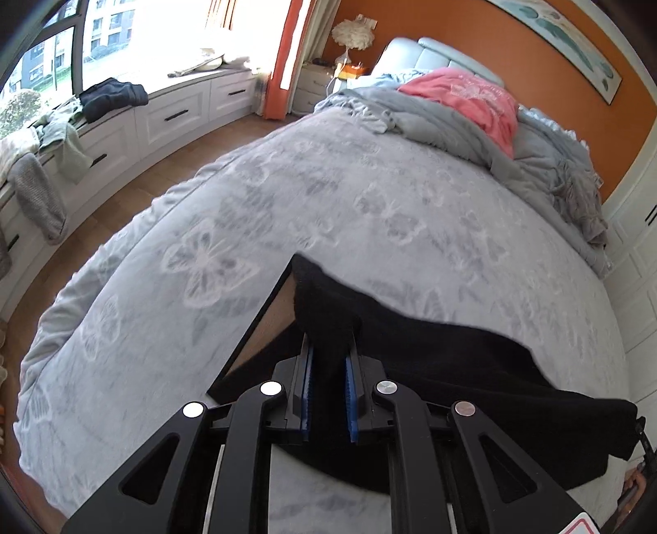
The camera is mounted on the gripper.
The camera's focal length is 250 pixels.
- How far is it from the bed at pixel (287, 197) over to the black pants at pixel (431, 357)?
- About 286 mm
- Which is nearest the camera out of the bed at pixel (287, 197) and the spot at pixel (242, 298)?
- The spot at pixel (242, 298)
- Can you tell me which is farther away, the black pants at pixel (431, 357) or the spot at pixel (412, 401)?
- The black pants at pixel (431, 357)
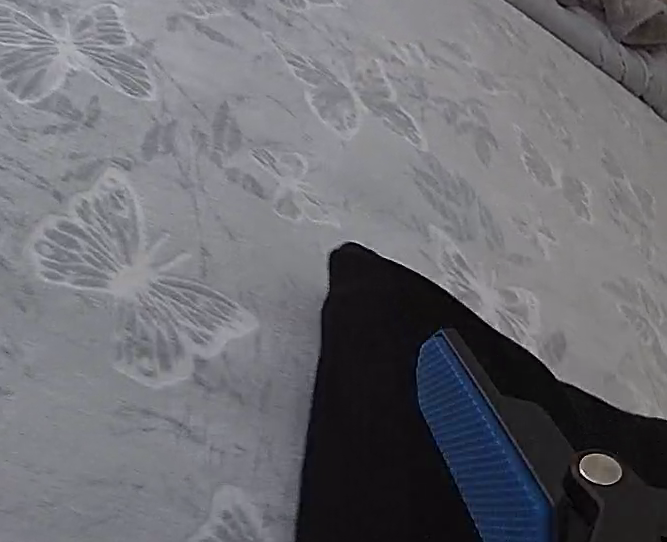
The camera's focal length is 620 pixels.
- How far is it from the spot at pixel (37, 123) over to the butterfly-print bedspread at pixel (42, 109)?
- About 13 mm
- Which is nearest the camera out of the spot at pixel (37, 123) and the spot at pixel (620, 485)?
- The spot at pixel (620, 485)
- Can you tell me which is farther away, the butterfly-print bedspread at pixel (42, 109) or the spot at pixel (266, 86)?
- The spot at pixel (266, 86)
